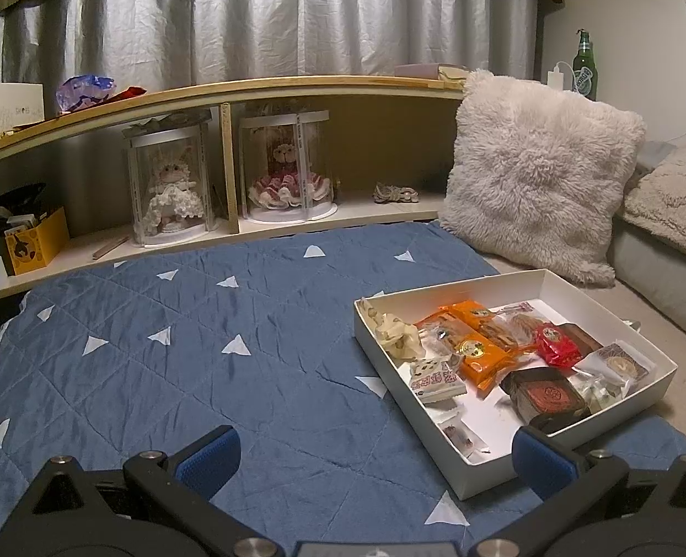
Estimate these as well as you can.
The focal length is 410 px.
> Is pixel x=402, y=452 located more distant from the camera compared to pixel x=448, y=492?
yes
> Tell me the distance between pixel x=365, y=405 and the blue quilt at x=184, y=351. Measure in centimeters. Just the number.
23.4
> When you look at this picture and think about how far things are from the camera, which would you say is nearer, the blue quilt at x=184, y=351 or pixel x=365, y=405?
pixel x=365, y=405
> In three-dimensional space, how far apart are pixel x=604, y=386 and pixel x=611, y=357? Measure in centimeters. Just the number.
5.6
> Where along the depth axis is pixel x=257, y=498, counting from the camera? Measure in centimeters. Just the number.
30.8
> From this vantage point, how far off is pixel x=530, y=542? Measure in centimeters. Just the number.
5.5
